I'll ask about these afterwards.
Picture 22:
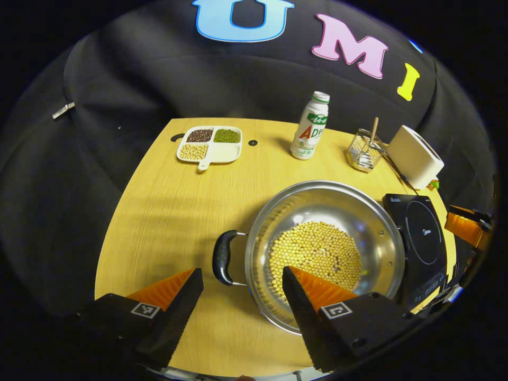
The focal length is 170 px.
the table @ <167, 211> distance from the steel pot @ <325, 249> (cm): 30.7
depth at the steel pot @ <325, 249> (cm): 27.3
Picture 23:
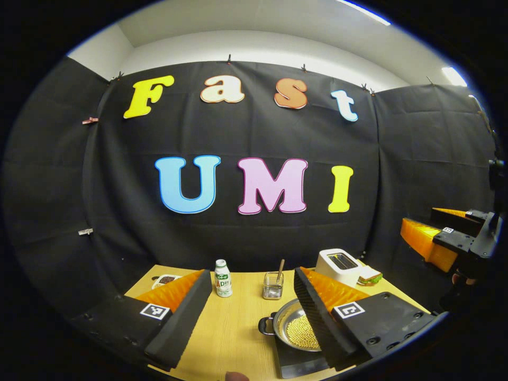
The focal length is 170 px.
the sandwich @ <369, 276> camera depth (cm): 50.0
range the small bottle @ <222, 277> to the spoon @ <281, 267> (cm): 25.2
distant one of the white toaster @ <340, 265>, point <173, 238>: point <173, 238>
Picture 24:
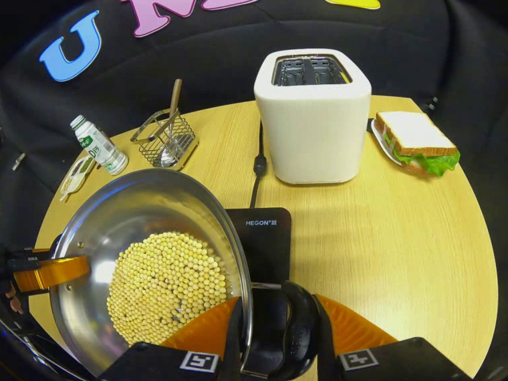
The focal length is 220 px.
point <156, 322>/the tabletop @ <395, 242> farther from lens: tabletop @ <395, 242>
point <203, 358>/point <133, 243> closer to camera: point <203, 358>
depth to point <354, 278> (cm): 20.6
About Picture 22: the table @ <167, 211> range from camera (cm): 29.0
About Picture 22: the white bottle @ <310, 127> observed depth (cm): 35.0
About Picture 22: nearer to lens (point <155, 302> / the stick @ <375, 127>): point <155, 302>
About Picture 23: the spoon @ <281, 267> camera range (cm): 64.6
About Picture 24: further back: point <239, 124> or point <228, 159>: point <239, 124>
